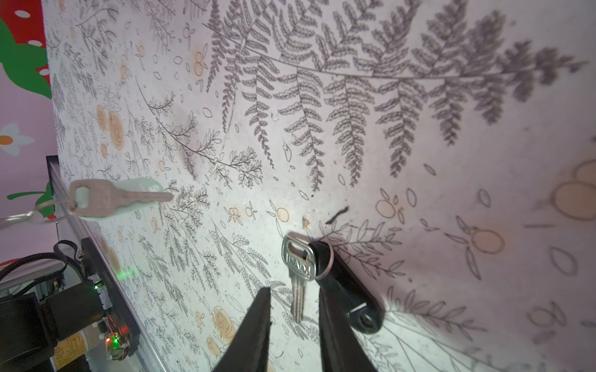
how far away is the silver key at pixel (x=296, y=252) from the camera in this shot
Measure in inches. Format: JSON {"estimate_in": 4.7}
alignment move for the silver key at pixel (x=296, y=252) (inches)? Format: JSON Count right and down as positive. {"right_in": 0.1, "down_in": 0.0}
